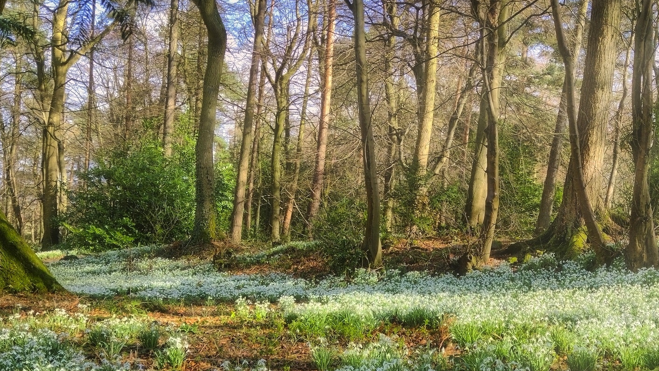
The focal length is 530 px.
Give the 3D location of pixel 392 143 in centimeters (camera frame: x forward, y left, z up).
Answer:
(1879, -225, 150)

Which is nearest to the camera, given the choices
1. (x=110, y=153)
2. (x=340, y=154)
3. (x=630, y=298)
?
(x=630, y=298)

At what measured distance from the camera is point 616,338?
15.1 ft

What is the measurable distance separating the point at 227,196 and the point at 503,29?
1688cm

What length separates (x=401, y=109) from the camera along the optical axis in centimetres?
1958

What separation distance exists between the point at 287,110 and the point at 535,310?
18.0 metres

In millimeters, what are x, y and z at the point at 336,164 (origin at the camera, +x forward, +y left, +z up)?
(23445, -312, 896)

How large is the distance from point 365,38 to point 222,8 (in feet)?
37.5

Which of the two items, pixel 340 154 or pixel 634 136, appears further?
pixel 340 154

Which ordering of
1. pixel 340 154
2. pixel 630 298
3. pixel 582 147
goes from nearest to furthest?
pixel 630 298
pixel 582 147
pixel 340 154

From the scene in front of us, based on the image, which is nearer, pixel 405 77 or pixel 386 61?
pixel 386 61

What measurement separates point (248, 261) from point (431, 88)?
25.0 feet

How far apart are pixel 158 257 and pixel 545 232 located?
12.0 m

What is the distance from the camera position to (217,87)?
16845 mm

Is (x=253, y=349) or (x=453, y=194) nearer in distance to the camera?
(x=253, y=349)

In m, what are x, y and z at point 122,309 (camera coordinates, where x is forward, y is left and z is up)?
(8.24, 3.16, -1.91)

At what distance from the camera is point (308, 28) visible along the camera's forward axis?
2178 cm

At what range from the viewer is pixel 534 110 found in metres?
17.1

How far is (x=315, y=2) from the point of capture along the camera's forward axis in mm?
23010

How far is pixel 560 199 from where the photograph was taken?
22.3 meters

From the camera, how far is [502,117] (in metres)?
16.8

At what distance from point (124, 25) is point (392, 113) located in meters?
14.8

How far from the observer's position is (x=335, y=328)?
646cm
